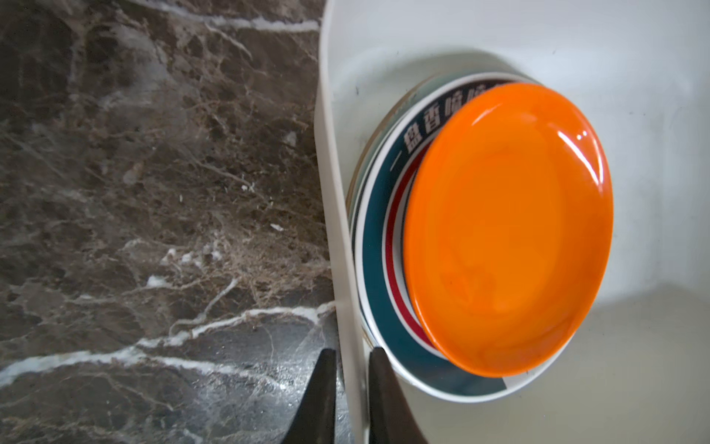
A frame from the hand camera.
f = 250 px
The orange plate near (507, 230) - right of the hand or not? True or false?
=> true
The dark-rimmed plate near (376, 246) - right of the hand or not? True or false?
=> true
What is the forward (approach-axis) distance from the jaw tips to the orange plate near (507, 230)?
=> 69 mm
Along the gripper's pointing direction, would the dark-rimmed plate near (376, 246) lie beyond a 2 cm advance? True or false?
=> true
